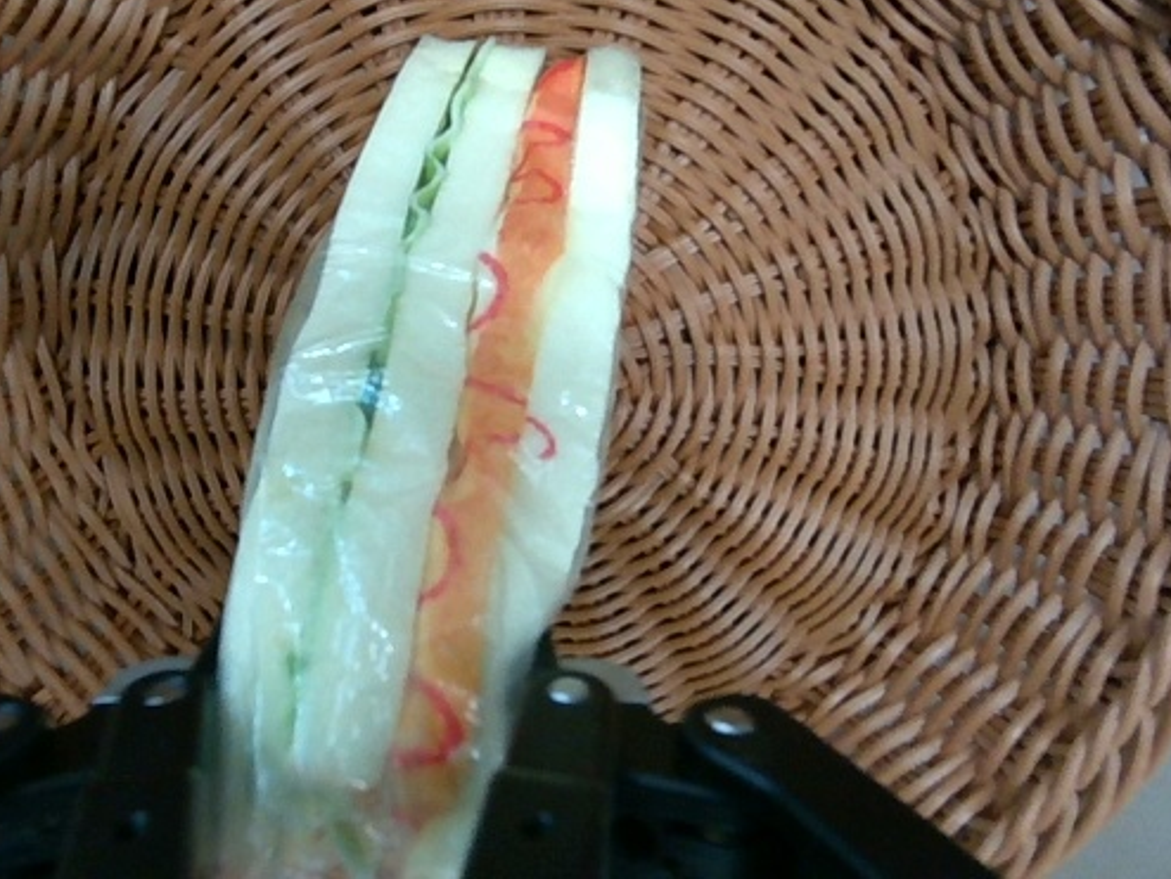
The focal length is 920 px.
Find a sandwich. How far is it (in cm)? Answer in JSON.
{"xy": [437, 456], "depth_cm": 14.2}
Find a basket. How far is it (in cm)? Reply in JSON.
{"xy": [885, 337], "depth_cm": 20.8}
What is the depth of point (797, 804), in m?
0.094
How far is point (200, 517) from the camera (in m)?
0.226
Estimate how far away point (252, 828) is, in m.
0.122
